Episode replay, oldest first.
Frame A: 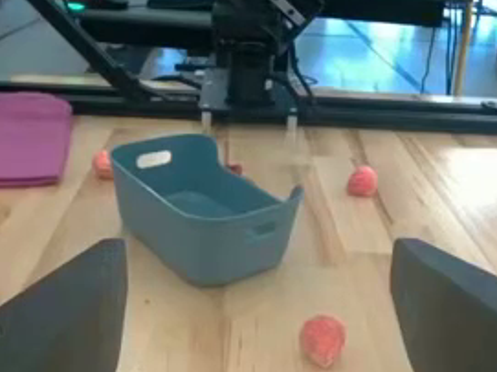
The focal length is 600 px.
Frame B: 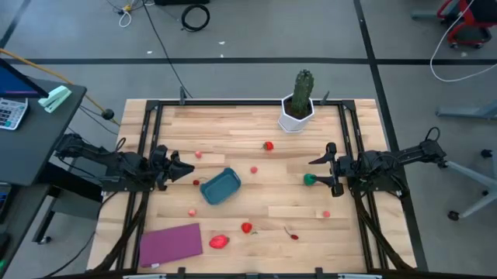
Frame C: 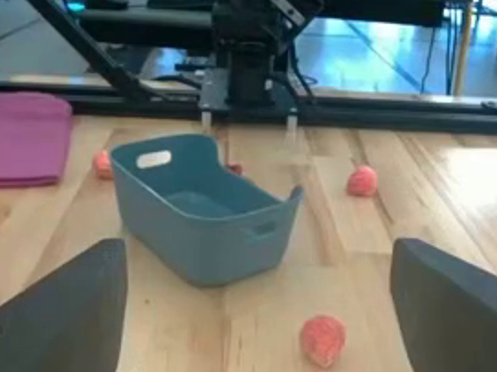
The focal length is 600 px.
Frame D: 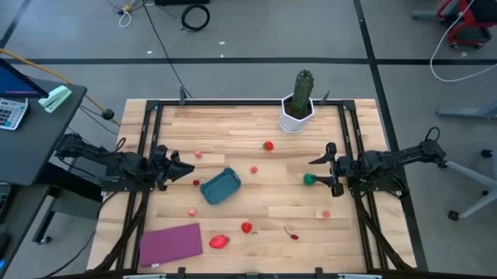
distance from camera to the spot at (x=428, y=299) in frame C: 9 cm.
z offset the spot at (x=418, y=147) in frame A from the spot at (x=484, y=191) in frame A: 11 cm.
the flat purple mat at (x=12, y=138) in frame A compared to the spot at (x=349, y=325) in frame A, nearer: The spot at (x=349, y=325) in frame A.
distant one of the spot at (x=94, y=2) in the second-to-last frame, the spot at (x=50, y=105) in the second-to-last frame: The spot at (x=94, y=2) in the second-to-last frame.
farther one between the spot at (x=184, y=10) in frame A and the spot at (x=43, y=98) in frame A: The spot at (x=184, y=10) in frame A.
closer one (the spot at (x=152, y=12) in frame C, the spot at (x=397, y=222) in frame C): The spot at (x=397, y=222) in frame C.
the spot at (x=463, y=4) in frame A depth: 107 cm.
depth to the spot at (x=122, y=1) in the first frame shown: 121 cm.
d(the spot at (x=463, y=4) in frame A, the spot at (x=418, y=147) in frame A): 49 cm.
